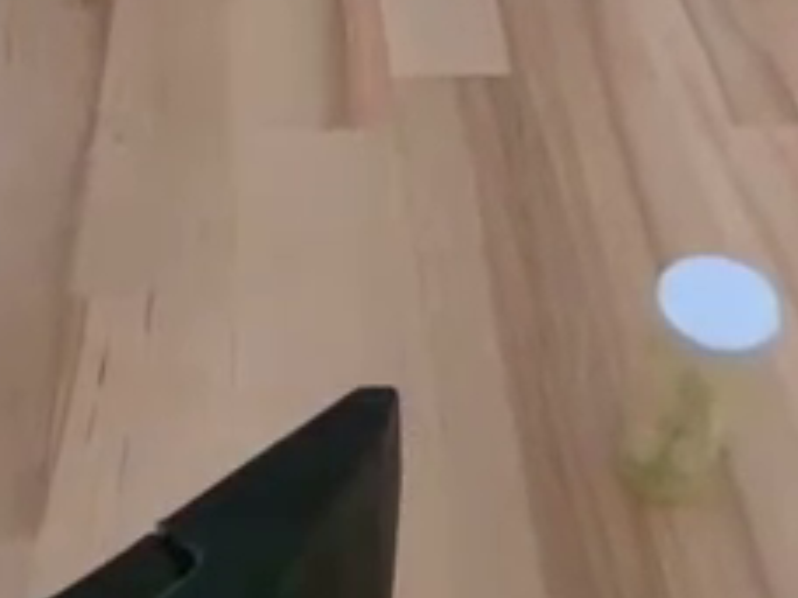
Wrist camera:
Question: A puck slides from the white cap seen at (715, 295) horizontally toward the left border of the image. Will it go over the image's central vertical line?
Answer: yes

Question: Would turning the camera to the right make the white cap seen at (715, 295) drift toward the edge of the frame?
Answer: no

